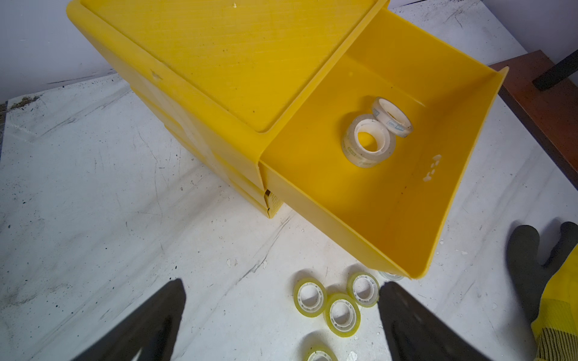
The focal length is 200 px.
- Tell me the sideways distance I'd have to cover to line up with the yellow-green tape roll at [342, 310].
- right 83 millimeters
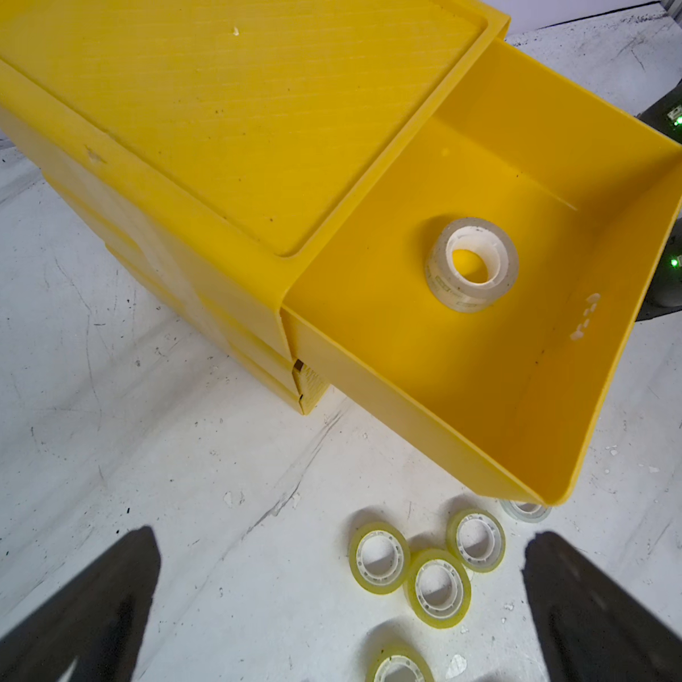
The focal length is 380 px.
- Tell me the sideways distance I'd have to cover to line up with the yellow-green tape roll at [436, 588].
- right 71 millimeters
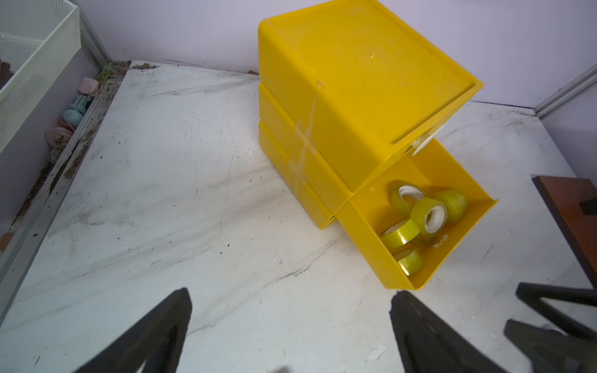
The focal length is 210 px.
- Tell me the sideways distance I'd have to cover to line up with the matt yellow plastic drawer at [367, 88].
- right 77 millimeters
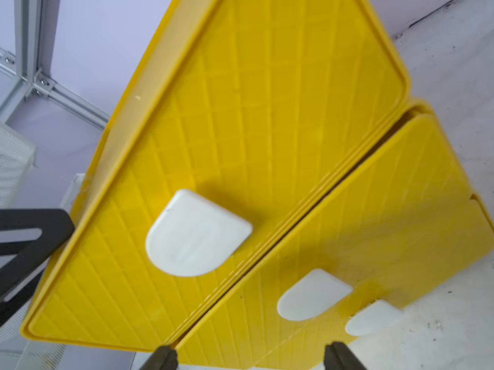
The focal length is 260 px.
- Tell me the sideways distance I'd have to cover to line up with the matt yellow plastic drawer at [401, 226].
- right 77 millimeters
